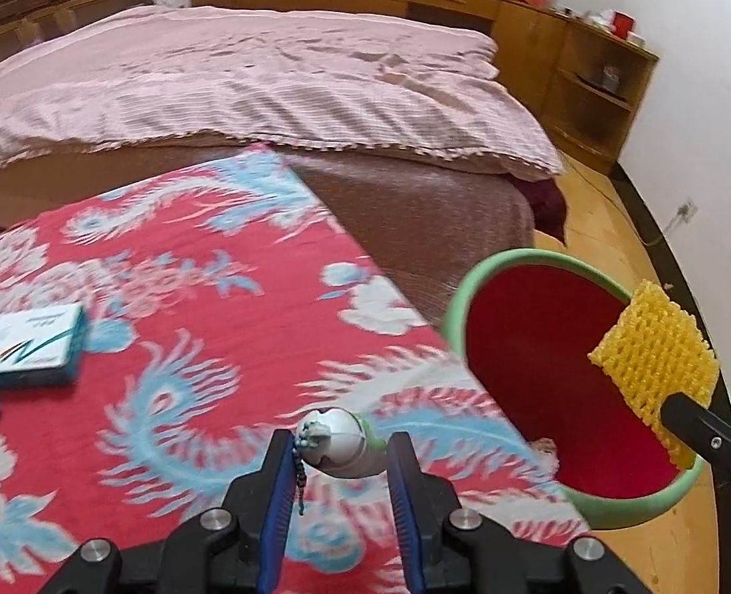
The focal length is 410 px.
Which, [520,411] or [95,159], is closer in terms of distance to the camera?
[520,411]

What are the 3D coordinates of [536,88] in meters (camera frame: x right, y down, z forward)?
(1.102, -1.359, 2.226)

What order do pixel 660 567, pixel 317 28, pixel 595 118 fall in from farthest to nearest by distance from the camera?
pixel 595 118
pixel 317 28
pixel 660 567

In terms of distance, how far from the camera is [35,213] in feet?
2.612

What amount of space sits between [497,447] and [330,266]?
0.161 meters

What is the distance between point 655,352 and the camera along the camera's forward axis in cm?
16.3

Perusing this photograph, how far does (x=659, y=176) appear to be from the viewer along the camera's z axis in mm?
1451

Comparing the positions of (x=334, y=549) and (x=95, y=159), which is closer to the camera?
(x=334, y=549)

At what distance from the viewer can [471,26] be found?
226.9 centimetres

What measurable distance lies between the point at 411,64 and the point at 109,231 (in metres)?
0.905

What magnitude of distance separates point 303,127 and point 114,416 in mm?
575

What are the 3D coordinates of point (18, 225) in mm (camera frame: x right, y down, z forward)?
(-335, -81, 289)

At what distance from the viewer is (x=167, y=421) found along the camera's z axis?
0.184 metres

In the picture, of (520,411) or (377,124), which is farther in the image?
(377,124)

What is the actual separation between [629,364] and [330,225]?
231 millimetres

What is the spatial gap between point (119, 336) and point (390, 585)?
0.205 m

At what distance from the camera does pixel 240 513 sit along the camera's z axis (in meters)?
0.073

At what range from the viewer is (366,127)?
2.058 feet

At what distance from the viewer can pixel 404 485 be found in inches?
3.42

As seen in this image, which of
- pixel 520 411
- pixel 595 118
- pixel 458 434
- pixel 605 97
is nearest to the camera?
pixel 458 434

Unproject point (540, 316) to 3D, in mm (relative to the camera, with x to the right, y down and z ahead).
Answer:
(173, 16, 378)

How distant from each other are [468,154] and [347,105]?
21.9 cm

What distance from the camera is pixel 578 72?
6.374ft
